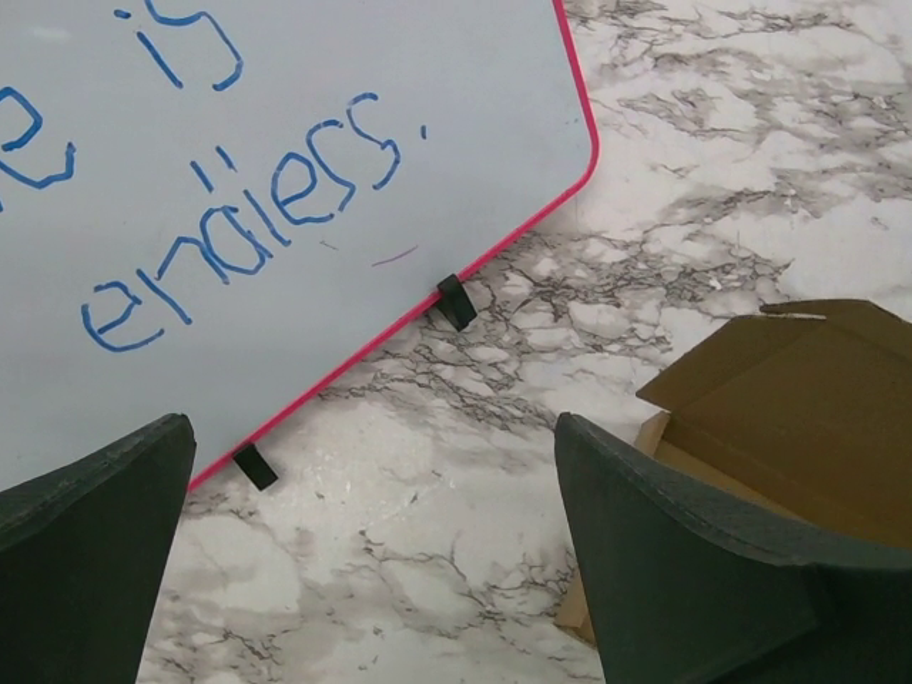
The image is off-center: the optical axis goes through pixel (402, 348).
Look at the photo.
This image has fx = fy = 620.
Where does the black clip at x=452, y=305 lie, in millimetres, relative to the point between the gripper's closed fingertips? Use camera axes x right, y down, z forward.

(37, -45, 217)

